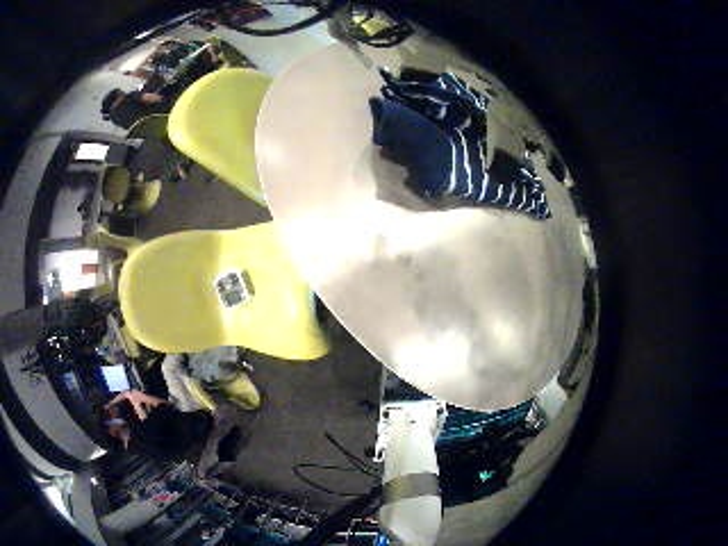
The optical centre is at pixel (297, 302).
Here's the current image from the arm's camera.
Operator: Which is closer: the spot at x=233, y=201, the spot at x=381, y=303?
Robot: the spot at x=381, y=303
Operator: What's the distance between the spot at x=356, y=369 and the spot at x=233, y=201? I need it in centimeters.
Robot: roughly 152.8 centimeters
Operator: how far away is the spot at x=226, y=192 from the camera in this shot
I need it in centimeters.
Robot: roughly 119.7 centimeters
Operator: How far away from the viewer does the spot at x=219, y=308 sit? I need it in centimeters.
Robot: roughly 71.9 centimeters
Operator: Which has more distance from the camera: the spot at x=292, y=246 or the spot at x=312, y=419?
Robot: the spot at x=312, y=419
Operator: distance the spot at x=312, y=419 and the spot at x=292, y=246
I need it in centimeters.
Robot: roughly 142.0 centimeters
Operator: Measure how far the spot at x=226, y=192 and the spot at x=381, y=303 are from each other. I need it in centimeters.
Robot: roughly 152.0 centimeters
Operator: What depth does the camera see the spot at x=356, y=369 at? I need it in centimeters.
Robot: roughly 100.9 centimeters
